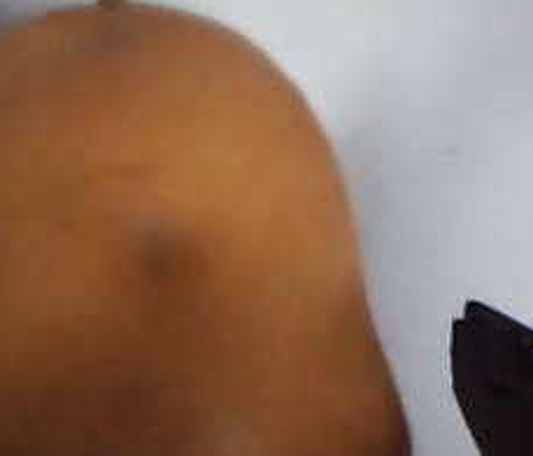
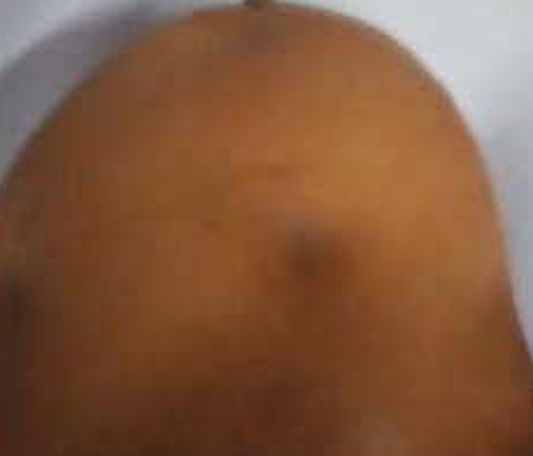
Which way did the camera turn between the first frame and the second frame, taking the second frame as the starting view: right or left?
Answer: right
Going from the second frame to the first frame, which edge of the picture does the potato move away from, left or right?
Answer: right
